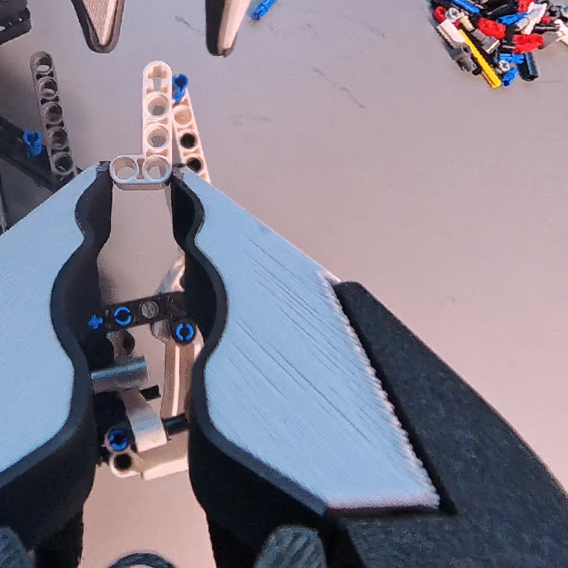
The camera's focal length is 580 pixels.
<question>Please verify whether the lens is less than 30 cm from the holed white beam at (140, 170). (yes/no)</question>
<answer>yes</answer>
<question>Compute the depth difference, the point at (454, 351) minus the point at (125, 225). Answer in a sentence.</question>
<answer>The depth offset of the point at (454, 351) relative to the point at (125, 225) is 7.0 cm.</answer>
<question>Checking: how far is the holed white beam at (140, 170) from the point at (125, 225)? Answer in a sentence.</question>
<answer>The straight-line distance between the holed white beam at (140, 170) and the point at (125, 225) is 10.1 cm.</answer>
